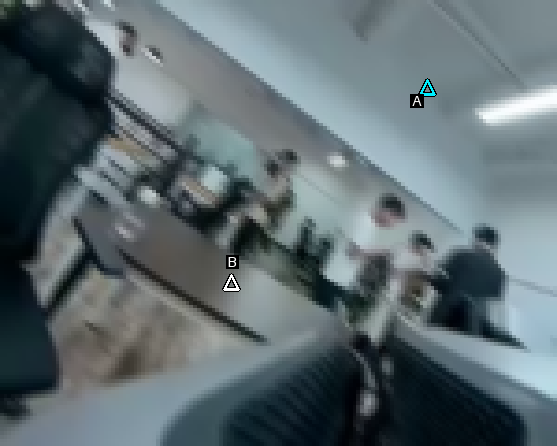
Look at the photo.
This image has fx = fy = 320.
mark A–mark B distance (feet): 12.4
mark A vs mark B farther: mark A
